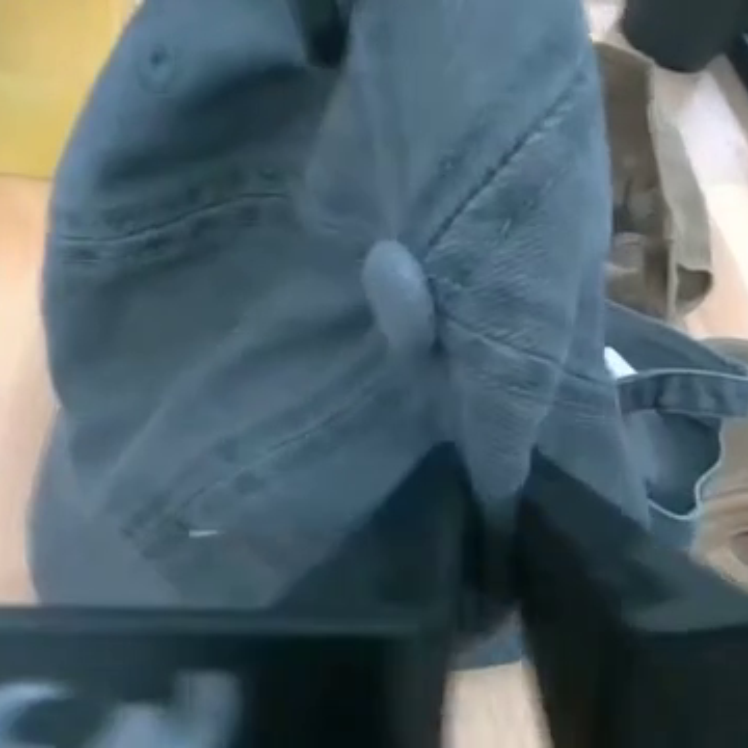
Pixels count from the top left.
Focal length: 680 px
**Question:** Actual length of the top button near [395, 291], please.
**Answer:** 0.017 metres

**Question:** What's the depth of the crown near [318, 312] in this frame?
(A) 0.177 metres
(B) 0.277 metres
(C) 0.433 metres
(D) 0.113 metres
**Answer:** D

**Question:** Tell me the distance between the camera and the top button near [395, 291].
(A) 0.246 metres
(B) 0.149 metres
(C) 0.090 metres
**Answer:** C

